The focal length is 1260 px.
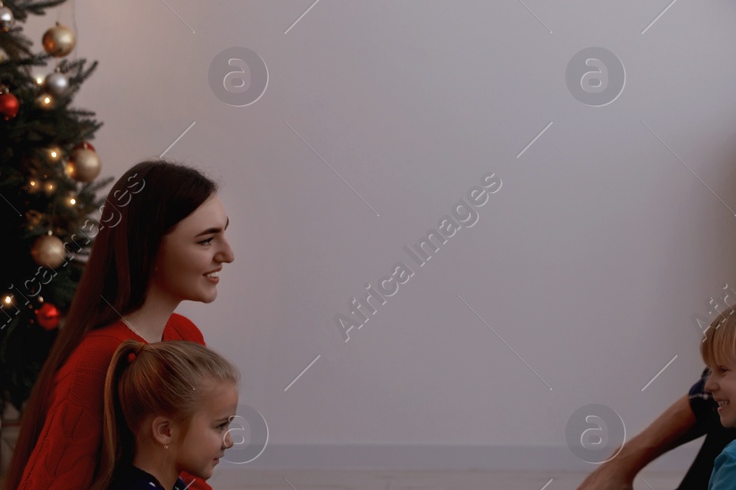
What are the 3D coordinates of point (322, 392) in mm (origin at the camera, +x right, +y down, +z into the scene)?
(-169, 554, 4760)

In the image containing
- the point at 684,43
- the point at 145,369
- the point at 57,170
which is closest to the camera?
the point at 145,369

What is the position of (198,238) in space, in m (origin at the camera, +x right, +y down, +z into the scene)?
(-0.29, -0.01, 2.17)

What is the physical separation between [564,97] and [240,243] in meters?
1.33

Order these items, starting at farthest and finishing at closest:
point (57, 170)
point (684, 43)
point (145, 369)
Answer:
point (684, 43) → point (57, 170) → point (145, 369)

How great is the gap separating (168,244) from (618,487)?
38.9 inches

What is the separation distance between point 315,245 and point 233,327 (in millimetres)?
434

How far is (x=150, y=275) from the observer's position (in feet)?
7.08

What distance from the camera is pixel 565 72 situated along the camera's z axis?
4715mm

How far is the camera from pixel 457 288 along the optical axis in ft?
15.5

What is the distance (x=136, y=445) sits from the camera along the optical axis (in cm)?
196

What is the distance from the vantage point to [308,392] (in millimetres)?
4762

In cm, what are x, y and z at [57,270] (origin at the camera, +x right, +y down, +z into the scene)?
(-84, 7, 347)

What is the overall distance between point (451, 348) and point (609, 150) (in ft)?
3.12

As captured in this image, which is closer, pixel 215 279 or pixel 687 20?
pixel 215 279

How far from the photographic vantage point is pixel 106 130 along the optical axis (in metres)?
4.78

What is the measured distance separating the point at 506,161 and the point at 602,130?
0.38m

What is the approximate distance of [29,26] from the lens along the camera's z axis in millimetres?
4482

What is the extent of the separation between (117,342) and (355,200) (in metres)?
2.74

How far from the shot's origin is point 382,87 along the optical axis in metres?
4.74

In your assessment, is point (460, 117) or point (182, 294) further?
point (460, 117)

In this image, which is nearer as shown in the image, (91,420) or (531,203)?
(91,420)

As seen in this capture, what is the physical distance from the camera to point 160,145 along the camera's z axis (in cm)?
476
